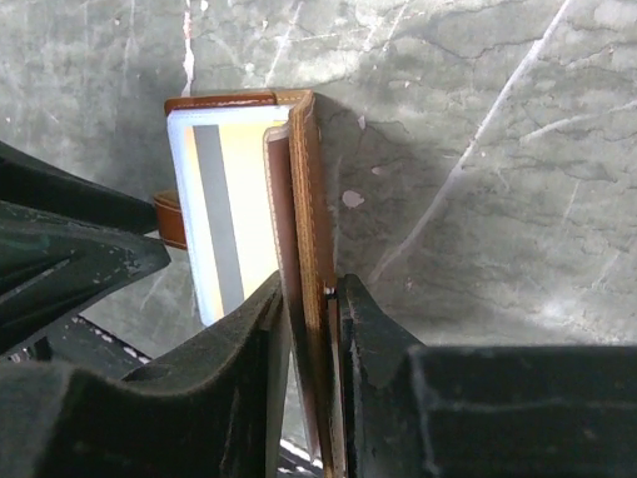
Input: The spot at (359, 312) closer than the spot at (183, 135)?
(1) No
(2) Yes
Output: (2) Yes
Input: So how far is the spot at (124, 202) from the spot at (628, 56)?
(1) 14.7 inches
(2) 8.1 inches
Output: (2) 8.1 inches
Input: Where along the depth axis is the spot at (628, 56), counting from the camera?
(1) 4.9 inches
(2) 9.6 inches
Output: (1) 4.9 inches
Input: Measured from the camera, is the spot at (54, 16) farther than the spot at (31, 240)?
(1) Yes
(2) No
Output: (1) Yes
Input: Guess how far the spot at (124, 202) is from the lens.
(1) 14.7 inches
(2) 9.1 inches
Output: (2) 9.1 inches
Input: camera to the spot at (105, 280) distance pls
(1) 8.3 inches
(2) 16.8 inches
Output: (1) 8.3 inches
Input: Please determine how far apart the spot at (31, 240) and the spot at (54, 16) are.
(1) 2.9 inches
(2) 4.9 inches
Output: (2) 4.9 inches
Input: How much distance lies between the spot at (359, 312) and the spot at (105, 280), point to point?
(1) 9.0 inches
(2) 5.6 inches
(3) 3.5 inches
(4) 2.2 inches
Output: (2) 5.6 inches
